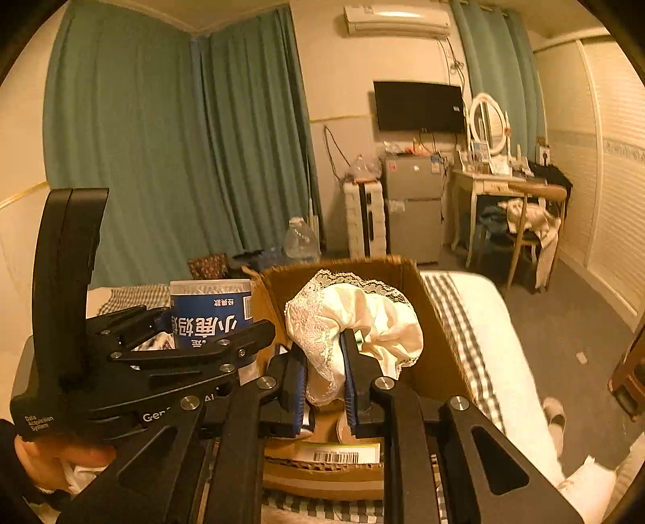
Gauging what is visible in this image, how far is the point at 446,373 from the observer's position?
0.201 m

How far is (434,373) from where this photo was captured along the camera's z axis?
231mm

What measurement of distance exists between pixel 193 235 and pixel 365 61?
1.942 m

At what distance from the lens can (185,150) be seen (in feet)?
5.113

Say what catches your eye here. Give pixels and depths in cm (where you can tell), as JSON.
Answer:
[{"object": "barcode", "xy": [337, 455], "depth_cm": 16.3}, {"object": "cream lace cloth", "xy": [355, 317]}]

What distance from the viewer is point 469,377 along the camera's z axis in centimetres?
29.5

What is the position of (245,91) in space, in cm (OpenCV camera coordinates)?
(-66.5, -154.0, 165.7)

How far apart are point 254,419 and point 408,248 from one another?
1778 millimetres

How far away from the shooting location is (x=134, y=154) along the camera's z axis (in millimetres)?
1042

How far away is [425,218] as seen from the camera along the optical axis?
1595 millimetres

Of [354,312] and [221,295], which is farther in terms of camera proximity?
[221,295]

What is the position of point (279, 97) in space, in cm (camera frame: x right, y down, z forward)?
(-35.9, -142.6, 167.4)

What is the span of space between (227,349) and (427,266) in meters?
1.808

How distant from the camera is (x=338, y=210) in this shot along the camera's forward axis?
2.033 m

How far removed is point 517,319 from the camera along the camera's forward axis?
1042 millimetres

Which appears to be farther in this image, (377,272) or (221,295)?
(377,272)

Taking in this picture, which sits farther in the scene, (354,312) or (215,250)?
(215,250)

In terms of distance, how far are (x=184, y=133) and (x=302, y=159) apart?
1.018m
